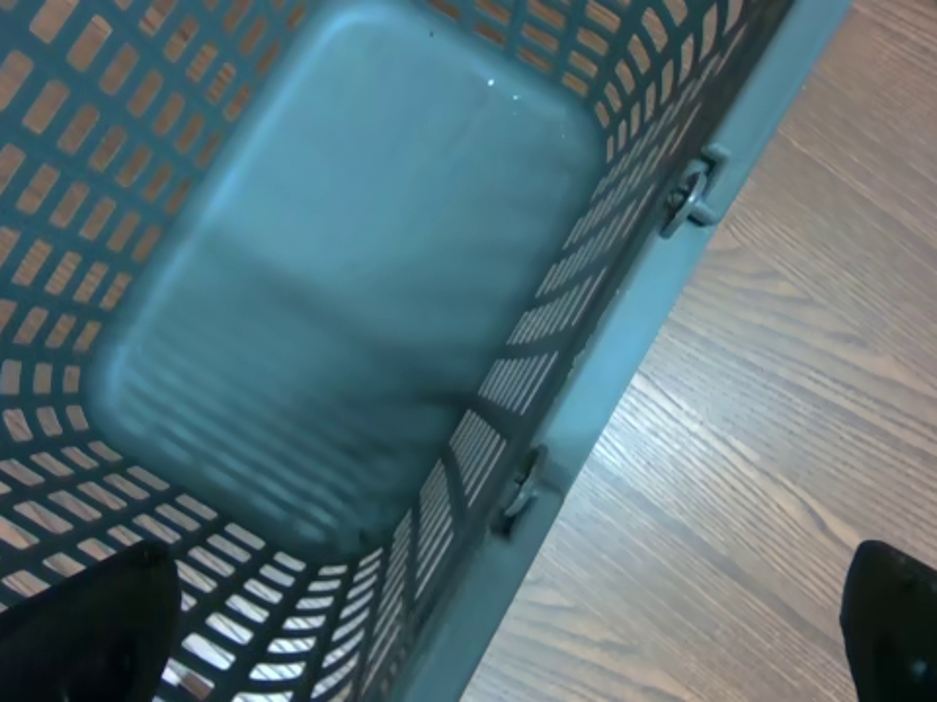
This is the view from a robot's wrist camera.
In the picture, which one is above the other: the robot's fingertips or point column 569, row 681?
the robot's fingertips
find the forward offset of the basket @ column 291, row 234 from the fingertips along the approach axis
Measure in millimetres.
358
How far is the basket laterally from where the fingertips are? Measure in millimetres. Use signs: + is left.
+145
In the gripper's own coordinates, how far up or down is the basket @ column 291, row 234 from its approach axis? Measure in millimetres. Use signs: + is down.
+47
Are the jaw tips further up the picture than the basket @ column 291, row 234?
no
